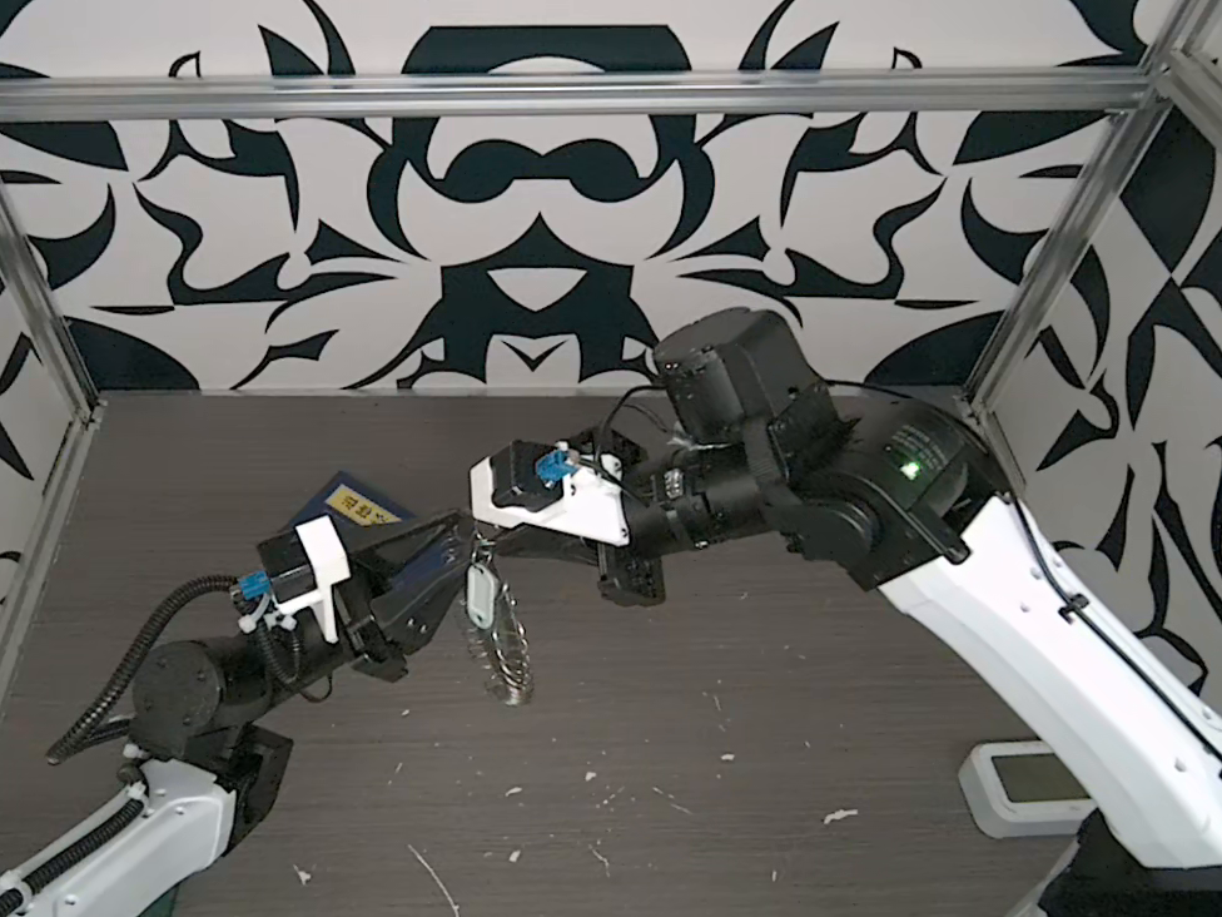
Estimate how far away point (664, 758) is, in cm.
92.5
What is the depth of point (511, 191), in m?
1.058
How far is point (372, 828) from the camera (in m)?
0.884
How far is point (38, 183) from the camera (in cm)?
101.7
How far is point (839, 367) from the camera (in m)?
1.251
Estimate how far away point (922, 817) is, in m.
0.885
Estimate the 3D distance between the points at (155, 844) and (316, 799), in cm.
35.8
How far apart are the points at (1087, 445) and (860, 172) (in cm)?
40.4
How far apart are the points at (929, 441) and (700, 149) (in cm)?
66.8
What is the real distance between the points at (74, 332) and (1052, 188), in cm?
115.7
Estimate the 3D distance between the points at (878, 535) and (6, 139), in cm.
97.1
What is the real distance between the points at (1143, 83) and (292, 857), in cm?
110.4
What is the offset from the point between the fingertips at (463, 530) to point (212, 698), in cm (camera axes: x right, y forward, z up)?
-14.4, -8.0, -9.4
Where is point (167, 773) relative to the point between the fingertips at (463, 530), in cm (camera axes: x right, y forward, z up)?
-18.5, -3.6, -15.1
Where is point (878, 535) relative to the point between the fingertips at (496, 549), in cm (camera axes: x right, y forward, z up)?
17.5, -18.2, 1.7
